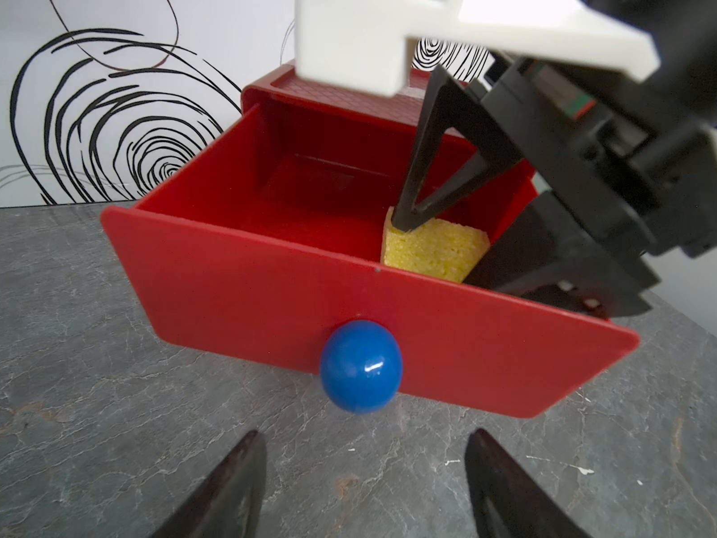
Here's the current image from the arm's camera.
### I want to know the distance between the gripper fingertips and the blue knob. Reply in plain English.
Around 22 mm, I'd say.

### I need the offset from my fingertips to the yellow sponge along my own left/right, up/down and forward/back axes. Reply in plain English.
Roughly 47 mm right, 14 mm up and 109 mm forward.

